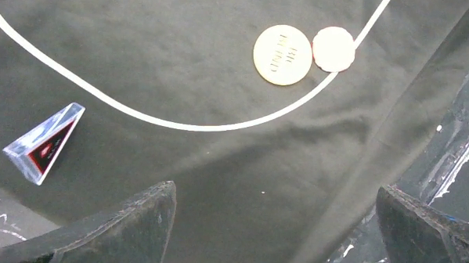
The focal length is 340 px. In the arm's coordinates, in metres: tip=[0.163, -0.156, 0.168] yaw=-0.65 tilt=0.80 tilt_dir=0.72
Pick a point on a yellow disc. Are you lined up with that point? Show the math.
Yellow disc: pixel (282, 48)
Going straight down, the gripper lands at: (241, 153)
Gap right in the image ≈ 0.035 m
Gap up in the image ≈ 0.091 m
Image right, in the arm's axes = (cos(yaw), sin(yaw)) = (cos(-0.65), sin(-0.65)) = (0.796, -0.605)
Image up, in the arm's axes = (-sin(yaw), cos(yaw)) = (0.605, 0.796)
Move = gap right × image right + gap up × image up = 0.035 × (0.796, -0.605) + 0.091 × (0.605, 0.796) = (0.083, 0.051) m
New position = tip + move = (0.163, -0.156) + (0.083, 0.051) = (0.246, -0.105) m
Length of the move = √(0.083² + 0.051²) = 0.097 m
Lined up (within 0.02 m)? 0.097 ≥ 0.02, so no
